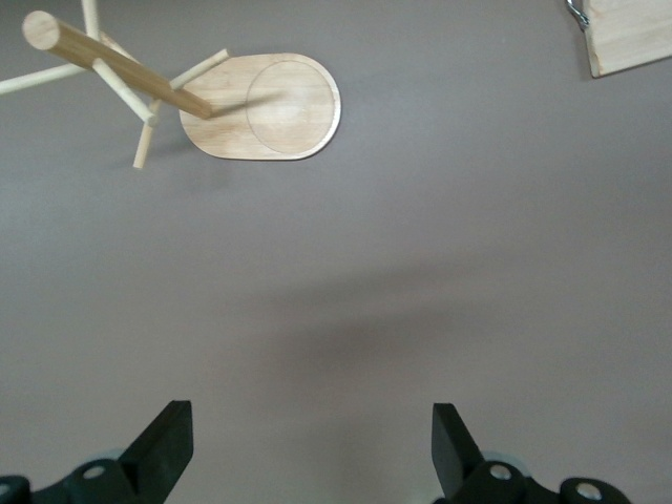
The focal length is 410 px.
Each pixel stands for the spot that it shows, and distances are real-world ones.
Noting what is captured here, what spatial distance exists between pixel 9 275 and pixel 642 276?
91.8cm

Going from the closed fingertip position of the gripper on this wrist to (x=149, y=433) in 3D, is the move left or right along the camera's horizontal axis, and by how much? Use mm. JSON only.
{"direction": "left", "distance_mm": 48}

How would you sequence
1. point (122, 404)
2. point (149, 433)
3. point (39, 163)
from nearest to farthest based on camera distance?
point (149, 433) < point (39, 163) < point (122, 404)

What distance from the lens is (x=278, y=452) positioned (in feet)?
2.077

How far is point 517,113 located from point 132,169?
533 mm

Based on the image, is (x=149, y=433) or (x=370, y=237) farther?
(x=370, y=237)

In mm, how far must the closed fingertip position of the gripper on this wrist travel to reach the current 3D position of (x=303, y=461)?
538

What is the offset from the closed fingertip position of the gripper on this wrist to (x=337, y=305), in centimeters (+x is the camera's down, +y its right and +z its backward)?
(0.8, 0.8, -42.5)

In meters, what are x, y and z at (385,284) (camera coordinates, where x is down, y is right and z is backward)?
(0.039, 0.066, -0.581)

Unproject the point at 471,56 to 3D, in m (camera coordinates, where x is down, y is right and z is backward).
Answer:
(-0.261, 0.173, -0.526)

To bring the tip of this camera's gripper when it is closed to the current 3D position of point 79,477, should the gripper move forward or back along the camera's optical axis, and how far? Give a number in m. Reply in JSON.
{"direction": "back", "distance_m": 0.063}

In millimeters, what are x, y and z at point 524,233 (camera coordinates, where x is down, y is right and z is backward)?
(-32, 256, -560)

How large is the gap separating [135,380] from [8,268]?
0.252m

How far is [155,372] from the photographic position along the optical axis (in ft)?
2.038

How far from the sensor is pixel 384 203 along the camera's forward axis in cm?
56.3

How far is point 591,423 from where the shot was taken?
60.0cm

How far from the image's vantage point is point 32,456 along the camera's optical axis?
655 mm

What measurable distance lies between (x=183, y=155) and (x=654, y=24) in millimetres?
623

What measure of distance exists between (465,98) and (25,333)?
73.3 cm

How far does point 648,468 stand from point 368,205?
57.8 centimetres

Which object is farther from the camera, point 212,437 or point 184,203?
point 212,437

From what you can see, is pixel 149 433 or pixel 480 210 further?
pixel 480 210

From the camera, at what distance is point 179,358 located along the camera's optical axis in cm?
61.6

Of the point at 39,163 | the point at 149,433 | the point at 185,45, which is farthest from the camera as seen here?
the point at 39,163

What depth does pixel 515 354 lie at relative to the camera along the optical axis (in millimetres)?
589

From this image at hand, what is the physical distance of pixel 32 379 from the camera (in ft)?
2.077

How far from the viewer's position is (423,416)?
2.006ft
